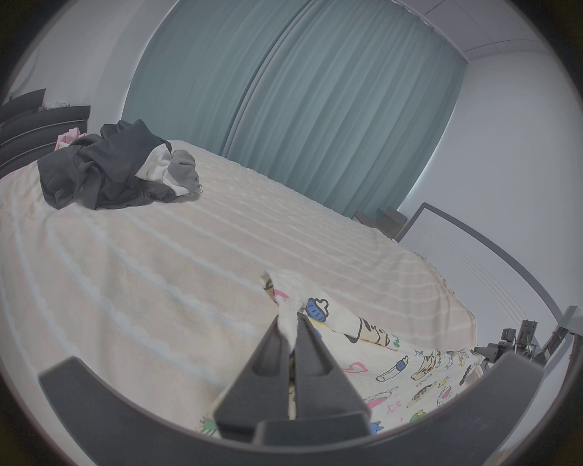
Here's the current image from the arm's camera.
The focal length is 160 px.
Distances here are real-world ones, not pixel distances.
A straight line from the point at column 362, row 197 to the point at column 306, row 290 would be 5.2 ft long.
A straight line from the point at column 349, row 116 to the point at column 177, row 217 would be 4.6 ft long.
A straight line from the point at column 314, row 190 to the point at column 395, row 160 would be 2.8 ft long.
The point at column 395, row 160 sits 4.1 ft from the camera.
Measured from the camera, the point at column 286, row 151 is 4.1 ft away.
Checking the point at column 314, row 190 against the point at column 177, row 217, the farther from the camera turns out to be the point at column 314, row 190.
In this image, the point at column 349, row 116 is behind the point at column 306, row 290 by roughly 3.2 ft.
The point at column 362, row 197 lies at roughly 4.8 ft from the camera.
